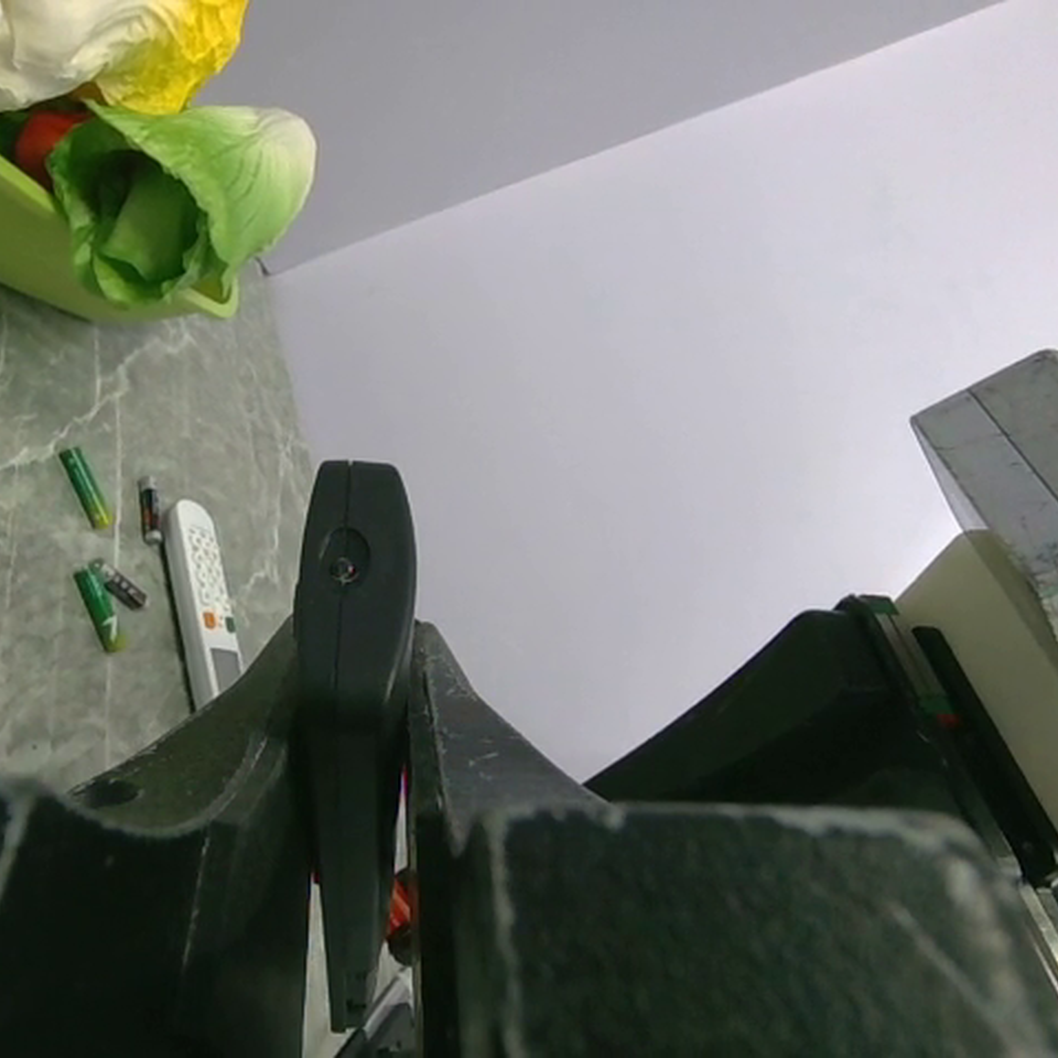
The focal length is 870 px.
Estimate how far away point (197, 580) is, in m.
0.495
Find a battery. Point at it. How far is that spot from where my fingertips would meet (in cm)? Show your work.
Where the fingertips would meet: at (370, 637), depth ≈ 14.9 cm
Battery: at (95, 600), depth ≈ 41.9 cm
Forward = object depth - fingertip depth = 41.9 - 14.9 = 27.0 cm
Right of the fingertips ≈ -14.4 cm
Down from the fingertips ≈ 1.4 cm
Straight-line distance = √(forward² + right² + down²) = √(27.0² + (-14.4)² + 1.4²) = 30.6 cm
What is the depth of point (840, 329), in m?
0.830
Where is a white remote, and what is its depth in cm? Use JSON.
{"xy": [195, 556], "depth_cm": 50.0}
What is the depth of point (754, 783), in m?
0.176
